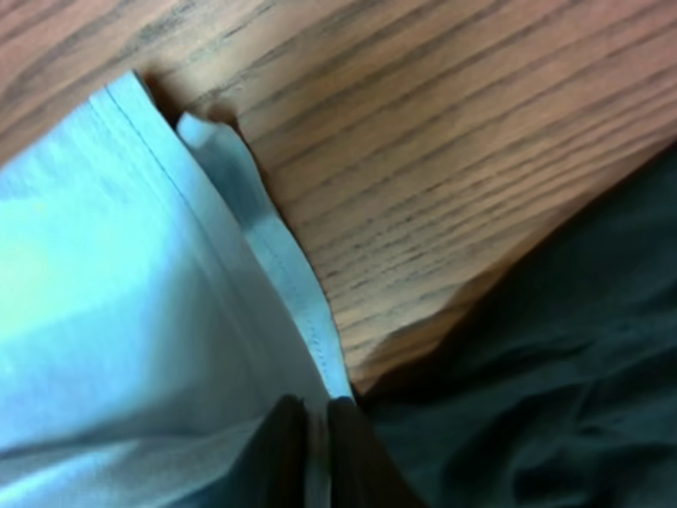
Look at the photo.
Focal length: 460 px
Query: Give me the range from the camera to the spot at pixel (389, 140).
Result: about 145mm
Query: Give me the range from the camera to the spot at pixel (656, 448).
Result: about 184mm
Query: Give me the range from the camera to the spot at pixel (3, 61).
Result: about 125mm
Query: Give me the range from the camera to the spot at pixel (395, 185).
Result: about 151mm
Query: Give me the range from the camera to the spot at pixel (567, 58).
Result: about 140mm
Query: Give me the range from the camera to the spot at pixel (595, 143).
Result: about 152mm
